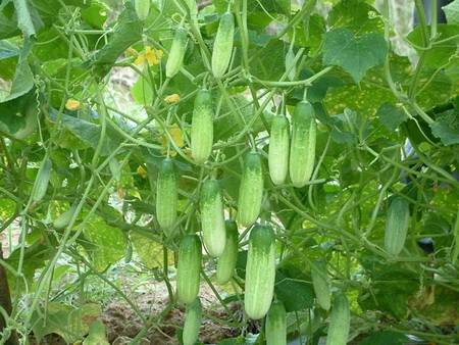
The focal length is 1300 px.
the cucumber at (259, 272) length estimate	0.14 m
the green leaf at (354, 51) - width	0.10 m
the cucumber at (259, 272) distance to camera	1.98 m
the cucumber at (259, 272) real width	0.04 m
